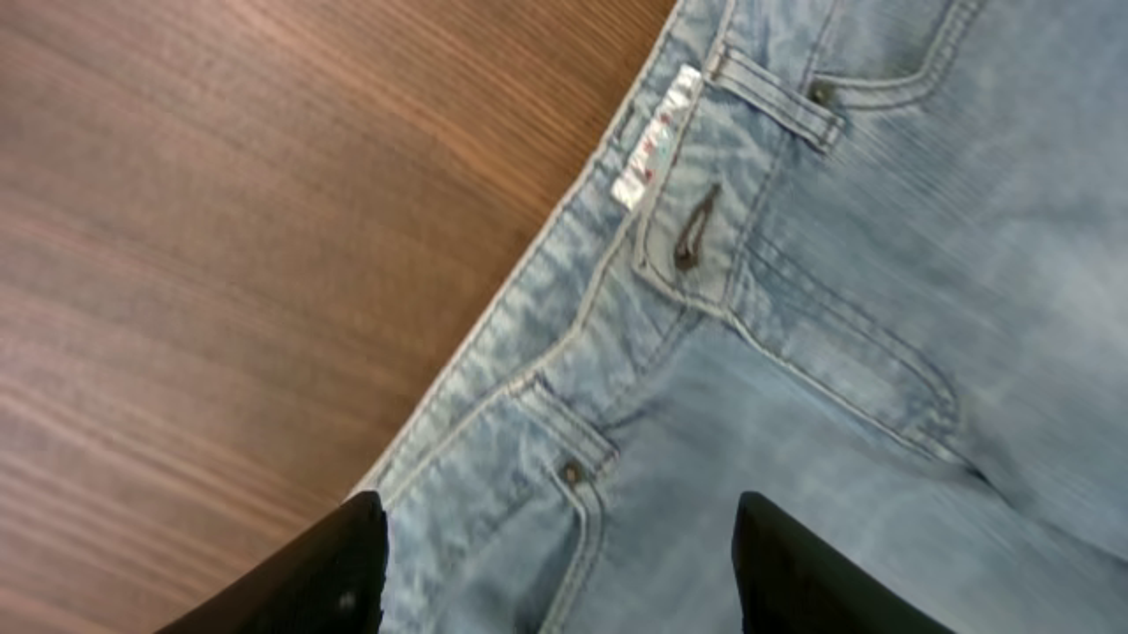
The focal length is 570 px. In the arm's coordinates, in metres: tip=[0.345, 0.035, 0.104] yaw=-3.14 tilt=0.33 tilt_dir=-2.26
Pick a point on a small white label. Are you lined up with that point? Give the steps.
Small white label: pixel (653, 152)
Going straight down, the gripper lands at: (496, 350)
Error right in the image: about 0.056 m
Error up in the image: about 0.069 m
Image right, in the arm's axes = (cos(yaw), sin(yaw)) = (cos(-3.14), sin(-3.14)) = (-1.000, -0.002)
Image up, in the arm's axes = (-sin(yaw), cos(yaw)) = (0.002, -1.000)
Move = error right * image right + error up * image up = 0.056 * (-1.000, -0.002) + 0.069 * (0.002, -1.000) = (-0.056, -0.069) m
New position = tip + move = (0.345, 0.035) + (-0.056, -0.069) = (0.289, -0.034) m
Length of the move = sqrt((-0.056)^2 + (-0.069)^2) = 0.089 m
Lined up (within 0.02 m)? 0.089 >= 0.02, so no
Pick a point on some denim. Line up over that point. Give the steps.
Denim: pixel (868, 370)
Going straight down, the gripper lands at: (496, 350)
Error right in the image: about 0.152 m
Error up in the image: about -0.015 m
Image right, in the arm's axes = (cos(yaw), sin(yaw)) = (cos(-3.14), sin(-3.14)) = (-1.000, -0.002)
Image up, in the arm's axes = (-sin(yaw), cos(yaw)) = (0.002, -1.000)
Move = error right * image right + error up * image up = 0.152 * (-1.000, -0.002) + (-0.015) * (0.002, -1.000) = (-0.152, 0.015) m
New position = tip + move = (0.345, 0.035) + (-0.152, 0.015) = (0.193, 0.050) m
Length of the move = sqrt((-0.152)^2 + 0.015^2) = 0.153 m
Lined up before the move (within 0.02 m)? 0.153 >= 0.02, so no
